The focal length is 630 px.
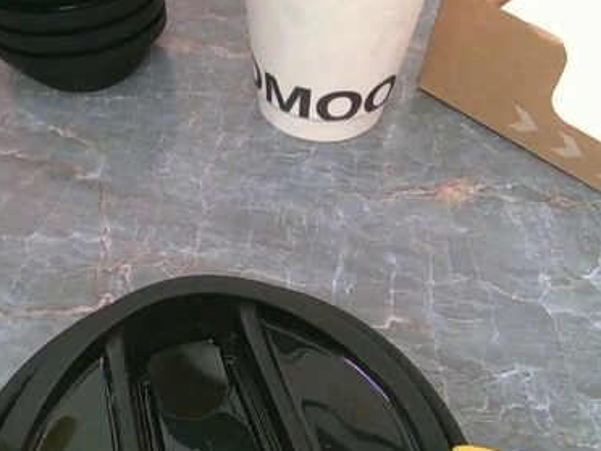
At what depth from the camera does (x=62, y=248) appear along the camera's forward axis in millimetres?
245

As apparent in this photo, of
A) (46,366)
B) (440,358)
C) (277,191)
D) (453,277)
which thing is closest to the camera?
(46,366)

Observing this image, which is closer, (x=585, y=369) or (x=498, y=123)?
(x=585, y=369)

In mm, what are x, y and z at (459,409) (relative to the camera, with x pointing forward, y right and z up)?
(214, 53, -61)

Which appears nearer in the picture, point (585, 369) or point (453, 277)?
point (585, 369)

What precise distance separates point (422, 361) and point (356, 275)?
41mm

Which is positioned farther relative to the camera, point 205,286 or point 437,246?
point 437,246

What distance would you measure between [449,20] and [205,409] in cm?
23.4

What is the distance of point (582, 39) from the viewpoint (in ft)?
1.051

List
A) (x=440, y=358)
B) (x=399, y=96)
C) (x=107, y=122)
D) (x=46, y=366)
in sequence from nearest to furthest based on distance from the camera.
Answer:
(x=46, y=366) < (x=440, y=358) < (x=107, y=122) < (x=399, y=96)

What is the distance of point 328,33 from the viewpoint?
0.791 ft

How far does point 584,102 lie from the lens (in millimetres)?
292

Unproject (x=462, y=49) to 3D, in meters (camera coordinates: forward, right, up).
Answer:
(0.287, 0.070, 0.077)

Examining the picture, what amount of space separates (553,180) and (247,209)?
13.4cm

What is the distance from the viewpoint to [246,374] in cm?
10.1

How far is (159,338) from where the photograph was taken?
4.04 inches

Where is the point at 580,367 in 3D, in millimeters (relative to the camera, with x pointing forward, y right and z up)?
(228, 97, -50)

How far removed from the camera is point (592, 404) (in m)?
0.219

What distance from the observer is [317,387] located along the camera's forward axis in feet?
0.328

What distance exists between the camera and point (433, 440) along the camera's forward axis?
9.2 centimetres

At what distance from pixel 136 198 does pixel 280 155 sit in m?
0.067

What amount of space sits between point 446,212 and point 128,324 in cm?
19.4

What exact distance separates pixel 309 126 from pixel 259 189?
3.8cm
